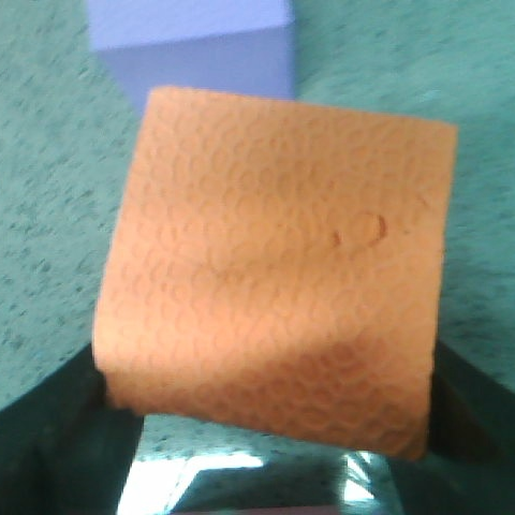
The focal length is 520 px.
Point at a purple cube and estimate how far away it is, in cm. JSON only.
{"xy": [223, 45], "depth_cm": 16.1}
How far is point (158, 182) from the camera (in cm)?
9.7
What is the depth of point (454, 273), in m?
0.197
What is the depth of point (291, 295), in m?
0.090
